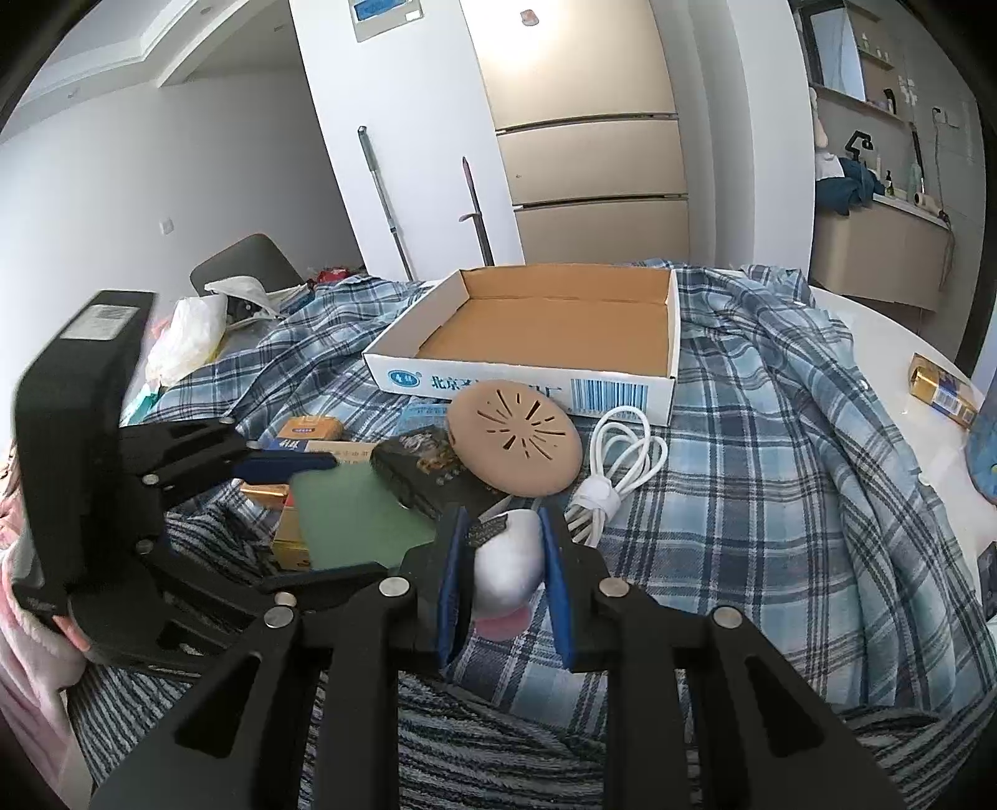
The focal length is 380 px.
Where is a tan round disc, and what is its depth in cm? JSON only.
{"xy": [515, 445], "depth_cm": 20.3}
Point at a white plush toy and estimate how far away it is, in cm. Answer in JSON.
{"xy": [507, 551], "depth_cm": 9.5}
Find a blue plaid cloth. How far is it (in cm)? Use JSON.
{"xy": [778, 473], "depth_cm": 18.2}
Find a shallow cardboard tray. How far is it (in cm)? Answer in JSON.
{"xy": [529, 380], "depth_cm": 23.9}
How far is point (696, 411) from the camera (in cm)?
23.7
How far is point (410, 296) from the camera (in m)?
0.489
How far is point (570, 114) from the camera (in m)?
0.794
